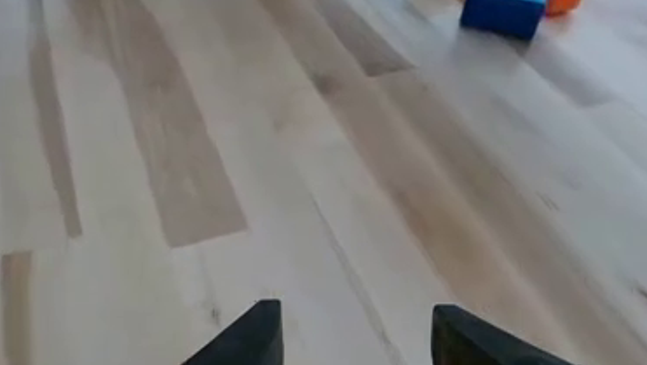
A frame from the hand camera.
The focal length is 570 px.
### What's the depth of the point at (564, 247) in this frame? Use centimeters. Roughly is fine. Digits only.
33

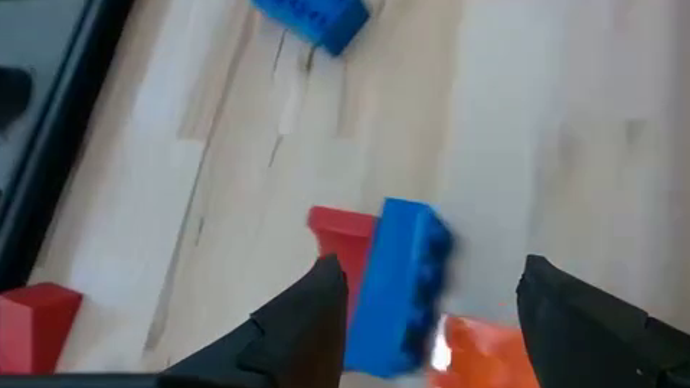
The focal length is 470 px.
### What's the depth of the point at (164, 299) in this frame? Use centimeters. Roughly is fine. Digits only.
24

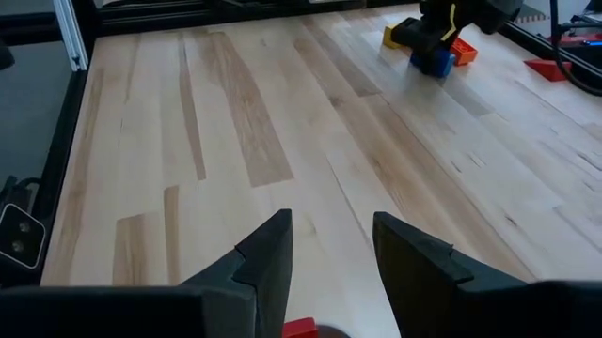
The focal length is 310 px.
### What's the depth of the point at (175, 187) in this frame? Use centimeters. Roughly is fine. Digits only.
32

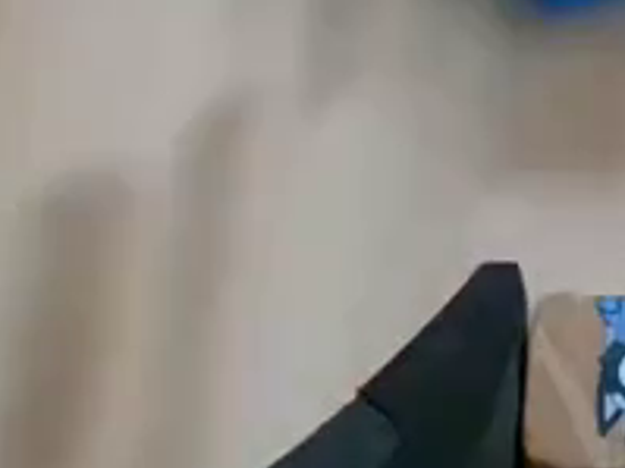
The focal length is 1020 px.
### What's the depth of the point at (522, 86) in this frame? Use centimeters. Roughly is fine. Digits only.
31

